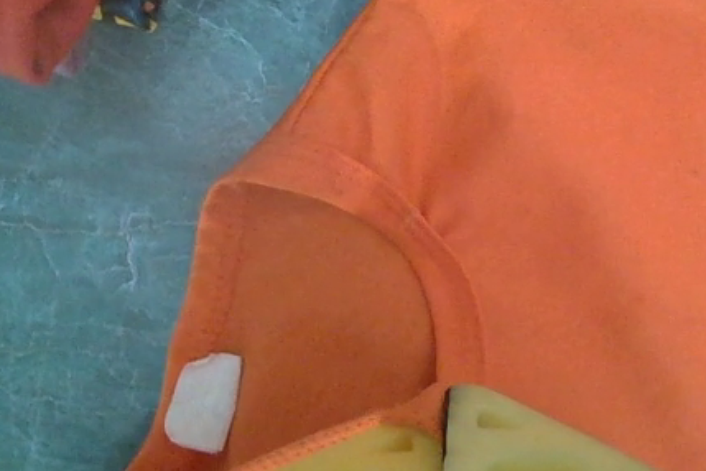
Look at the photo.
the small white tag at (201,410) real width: 0.016m
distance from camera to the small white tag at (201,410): 0.159m
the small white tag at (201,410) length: 0.023m
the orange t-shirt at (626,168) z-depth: 0.193m
